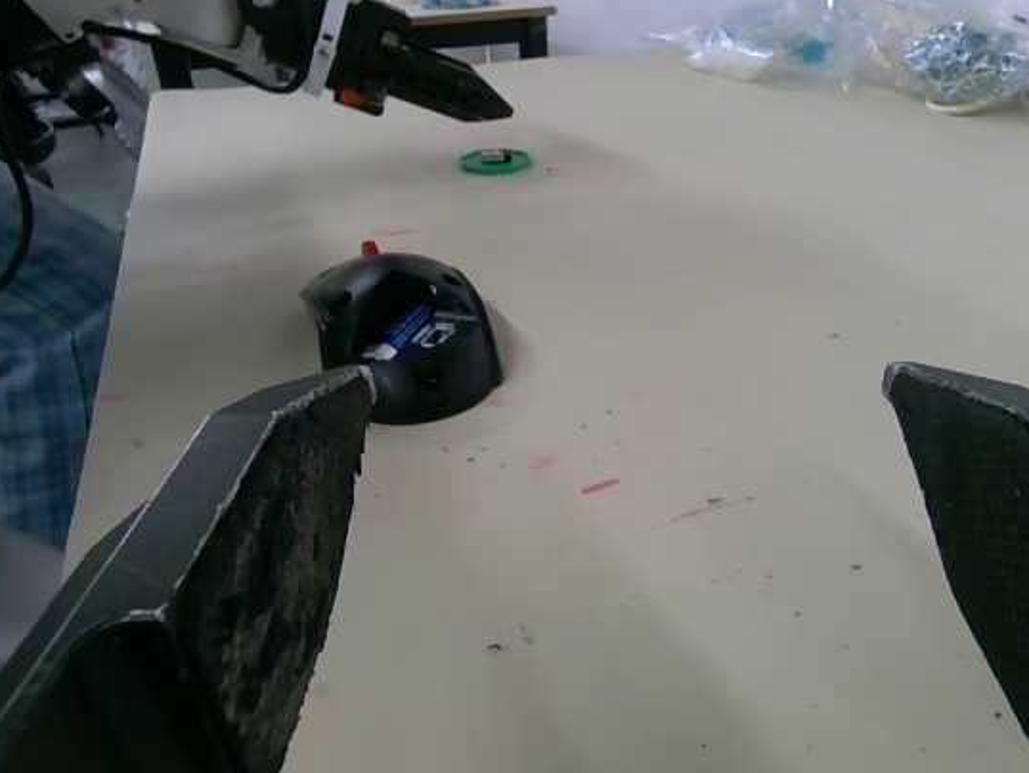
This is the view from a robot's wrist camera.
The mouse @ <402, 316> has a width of 5.8 cm.
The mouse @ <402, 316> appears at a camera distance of 25.8 cm.
